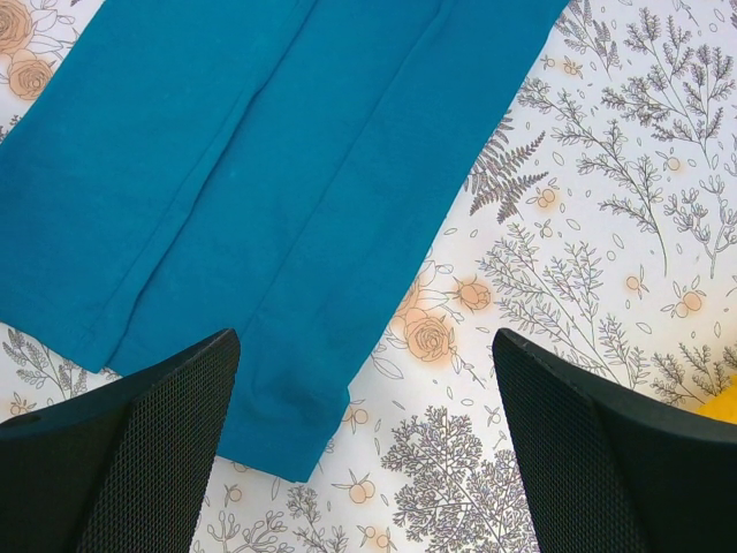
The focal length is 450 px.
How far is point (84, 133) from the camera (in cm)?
27.1
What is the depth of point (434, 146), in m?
0.29
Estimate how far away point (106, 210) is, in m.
0.27
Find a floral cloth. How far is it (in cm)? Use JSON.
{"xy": [587, 239], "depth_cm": 29.3}
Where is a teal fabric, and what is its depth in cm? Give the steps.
Position in the image: (251, 173)
Edges: (71, 54), (427, 247)
Size in pixels = √((427 - 71)² + (247 - 54)²) = 405 px
True size ≈ 24.9 cm
Distance from the camera = focal length × true size / size in pixels = 450 × 24.9 / 405 = 27.7 cm
